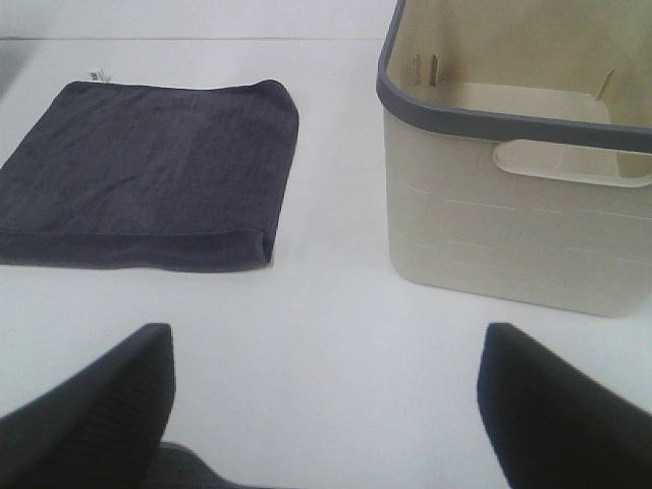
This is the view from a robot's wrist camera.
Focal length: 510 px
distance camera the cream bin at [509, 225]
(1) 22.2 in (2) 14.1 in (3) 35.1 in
2
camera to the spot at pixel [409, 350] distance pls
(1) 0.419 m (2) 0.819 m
1
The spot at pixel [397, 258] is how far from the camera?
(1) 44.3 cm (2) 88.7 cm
1
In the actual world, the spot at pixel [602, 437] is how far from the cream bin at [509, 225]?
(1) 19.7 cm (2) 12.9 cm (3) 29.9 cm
3
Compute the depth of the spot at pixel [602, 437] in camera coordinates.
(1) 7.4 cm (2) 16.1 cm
1
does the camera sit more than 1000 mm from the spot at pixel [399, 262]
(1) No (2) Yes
1
